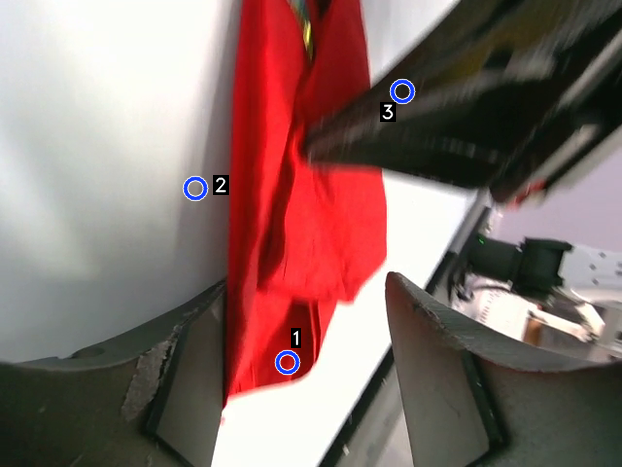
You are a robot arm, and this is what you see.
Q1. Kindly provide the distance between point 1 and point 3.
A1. ~13.0cm.

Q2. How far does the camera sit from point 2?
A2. ~12.7cm.

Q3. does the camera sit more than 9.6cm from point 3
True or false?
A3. True.

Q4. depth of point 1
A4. ~18.3cm.

